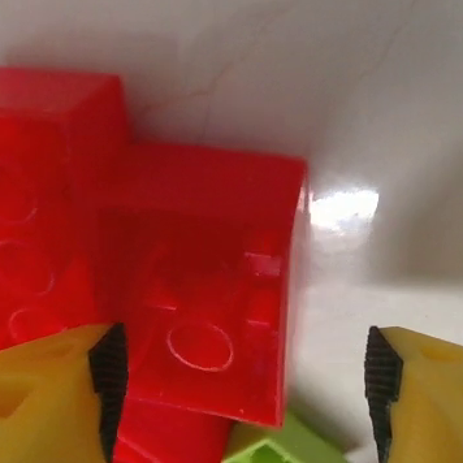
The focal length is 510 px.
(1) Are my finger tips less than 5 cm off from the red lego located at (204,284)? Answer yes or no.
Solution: yes
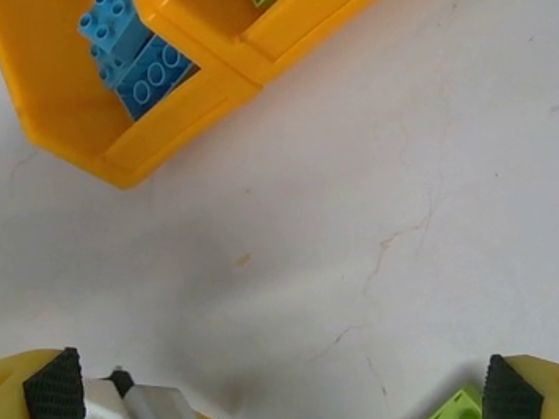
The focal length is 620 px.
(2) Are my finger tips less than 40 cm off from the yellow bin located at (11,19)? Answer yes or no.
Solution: yes
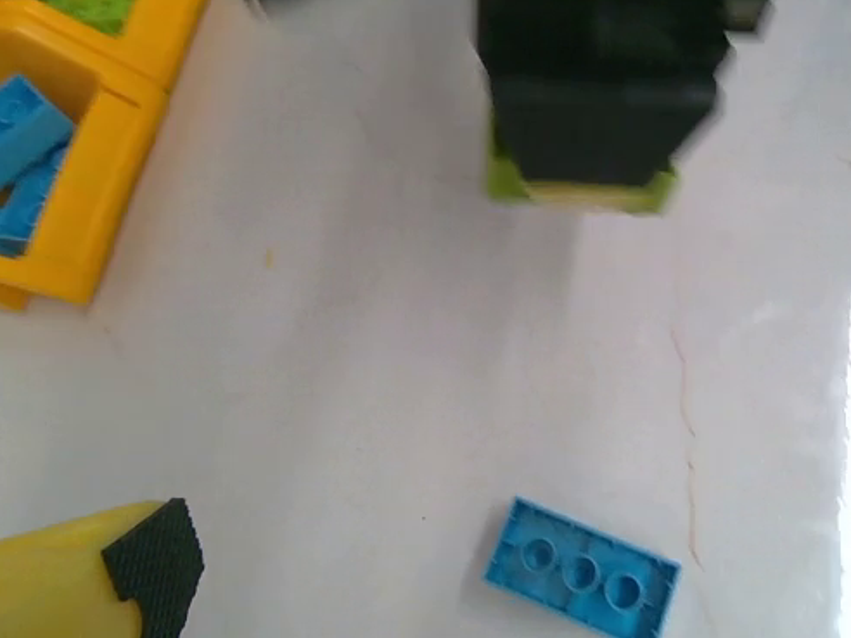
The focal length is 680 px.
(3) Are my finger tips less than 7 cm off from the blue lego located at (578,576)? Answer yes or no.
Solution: no
